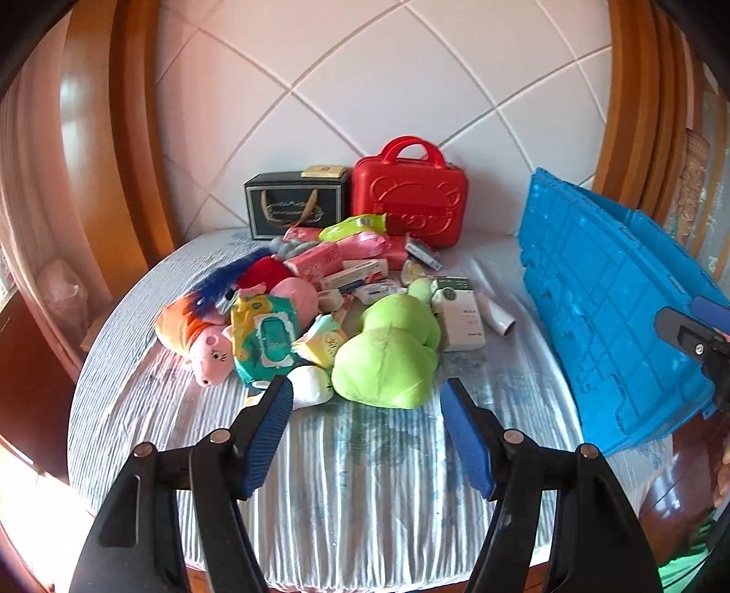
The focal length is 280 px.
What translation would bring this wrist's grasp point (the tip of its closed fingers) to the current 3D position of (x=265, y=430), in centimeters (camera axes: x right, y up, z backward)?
(-3.4, -0.7, 4.4)

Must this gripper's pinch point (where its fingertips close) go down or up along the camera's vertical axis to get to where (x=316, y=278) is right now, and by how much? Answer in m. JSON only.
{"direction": "up", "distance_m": 0.095}

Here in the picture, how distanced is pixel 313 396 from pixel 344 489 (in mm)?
131

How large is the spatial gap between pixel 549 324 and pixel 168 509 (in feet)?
1.993

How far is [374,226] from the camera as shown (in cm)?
63.1

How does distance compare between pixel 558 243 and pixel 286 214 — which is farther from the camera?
pixel 286 214

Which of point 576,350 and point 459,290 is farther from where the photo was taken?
point 459,290

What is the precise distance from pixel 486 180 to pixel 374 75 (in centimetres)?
46.9

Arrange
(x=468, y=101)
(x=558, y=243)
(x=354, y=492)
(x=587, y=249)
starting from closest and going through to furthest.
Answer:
(x=354, y=492)
(x=587, y=249)
(x=558, y=243)
(x=468, y=101)

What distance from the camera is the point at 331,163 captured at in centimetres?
73.2

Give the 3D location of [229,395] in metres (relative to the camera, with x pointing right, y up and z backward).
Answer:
(-0.214, -0.138, -0.392)

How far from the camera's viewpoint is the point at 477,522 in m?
0.259

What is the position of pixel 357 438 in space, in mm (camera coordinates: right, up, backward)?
(-9, -179, -357)

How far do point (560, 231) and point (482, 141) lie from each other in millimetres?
451

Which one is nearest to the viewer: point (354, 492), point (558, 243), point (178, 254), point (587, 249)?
point (354, 492)

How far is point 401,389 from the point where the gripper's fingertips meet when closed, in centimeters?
20.5

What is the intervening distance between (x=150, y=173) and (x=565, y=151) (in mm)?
1338

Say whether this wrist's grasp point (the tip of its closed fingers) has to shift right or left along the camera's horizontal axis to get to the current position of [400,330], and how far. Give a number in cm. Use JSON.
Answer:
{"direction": "right", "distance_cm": 4.9}

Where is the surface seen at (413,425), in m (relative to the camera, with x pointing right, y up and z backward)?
(0.070, -0.169, -0.375)

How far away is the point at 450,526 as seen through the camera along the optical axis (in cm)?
25.9

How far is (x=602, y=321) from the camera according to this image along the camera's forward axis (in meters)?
0.292

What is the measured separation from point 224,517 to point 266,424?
4.2 centimetres

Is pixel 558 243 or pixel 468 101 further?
pixel 468 101

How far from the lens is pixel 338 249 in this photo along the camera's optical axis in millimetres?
578

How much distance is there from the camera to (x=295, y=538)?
0.799ft

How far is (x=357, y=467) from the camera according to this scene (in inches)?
12.78

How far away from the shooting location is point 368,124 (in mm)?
659
